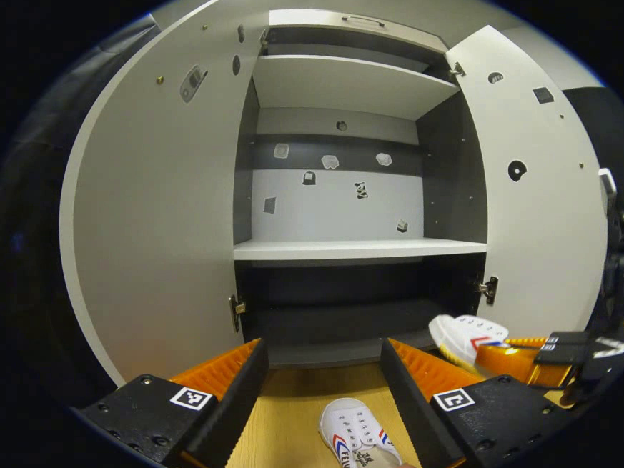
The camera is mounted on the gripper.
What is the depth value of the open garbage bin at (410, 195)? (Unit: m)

I can't spot any open garbage bin.

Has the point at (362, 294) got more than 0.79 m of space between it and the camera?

No

